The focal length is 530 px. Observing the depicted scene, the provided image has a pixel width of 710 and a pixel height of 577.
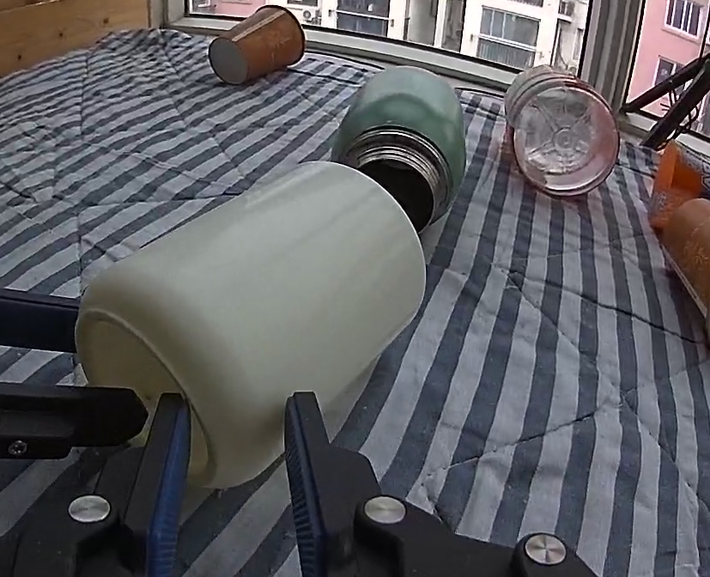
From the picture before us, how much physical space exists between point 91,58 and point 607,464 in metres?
0.653

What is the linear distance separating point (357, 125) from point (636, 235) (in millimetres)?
212

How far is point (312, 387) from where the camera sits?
132mm

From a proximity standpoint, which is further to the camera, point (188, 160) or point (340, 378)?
point (188, 160)

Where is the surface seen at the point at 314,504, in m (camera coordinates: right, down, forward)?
(-0.005, 0.036, 0.083)

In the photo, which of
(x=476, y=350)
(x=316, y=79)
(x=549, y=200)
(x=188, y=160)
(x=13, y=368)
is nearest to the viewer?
(x=13, y=368)

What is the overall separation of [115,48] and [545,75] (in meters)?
0.529

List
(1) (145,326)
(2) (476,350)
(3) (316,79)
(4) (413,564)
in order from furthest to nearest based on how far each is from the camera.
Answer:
(3) (316,79), (2) (476,350), (1) (145,326), (4) (413,564)

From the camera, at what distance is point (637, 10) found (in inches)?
20.53

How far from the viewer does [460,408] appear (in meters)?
0.191

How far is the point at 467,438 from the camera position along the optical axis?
180mm

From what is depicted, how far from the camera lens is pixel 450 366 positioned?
20.8 cm

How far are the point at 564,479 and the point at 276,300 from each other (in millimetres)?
122

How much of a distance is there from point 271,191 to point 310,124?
27.4 centimetres

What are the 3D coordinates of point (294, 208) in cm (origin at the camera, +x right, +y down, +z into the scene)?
(-1.7, -2.3, 14.8)

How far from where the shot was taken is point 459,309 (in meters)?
0.240

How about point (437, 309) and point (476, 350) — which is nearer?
point (476, 350)

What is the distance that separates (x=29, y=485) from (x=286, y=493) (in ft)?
0.262

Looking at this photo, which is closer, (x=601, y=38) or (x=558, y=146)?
(x=558, y=146)

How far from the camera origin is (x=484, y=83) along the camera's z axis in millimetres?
649

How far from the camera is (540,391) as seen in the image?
0.204m

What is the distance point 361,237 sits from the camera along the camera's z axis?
154 millimetres

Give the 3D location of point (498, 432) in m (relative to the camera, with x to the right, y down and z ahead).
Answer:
(0.054, 0.051, 0.183)
